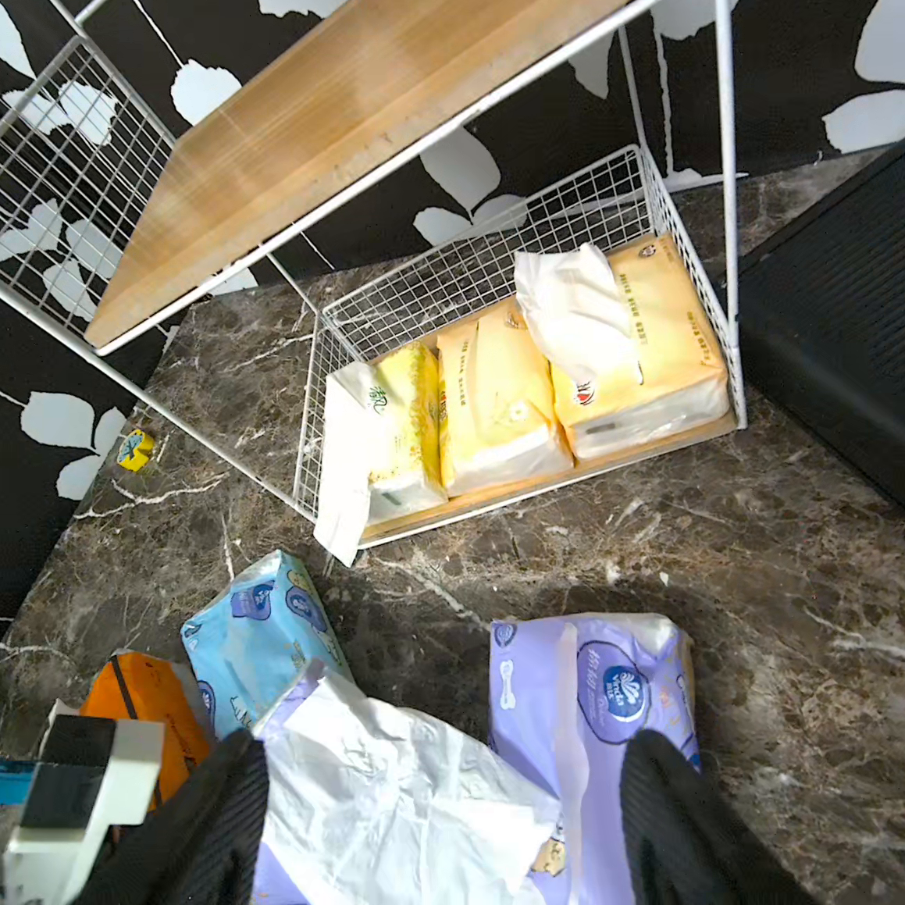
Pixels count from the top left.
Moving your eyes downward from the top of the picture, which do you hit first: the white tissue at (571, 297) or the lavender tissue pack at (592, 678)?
the white tissue

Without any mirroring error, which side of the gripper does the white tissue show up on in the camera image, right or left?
right

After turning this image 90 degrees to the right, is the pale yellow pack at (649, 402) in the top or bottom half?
bottom

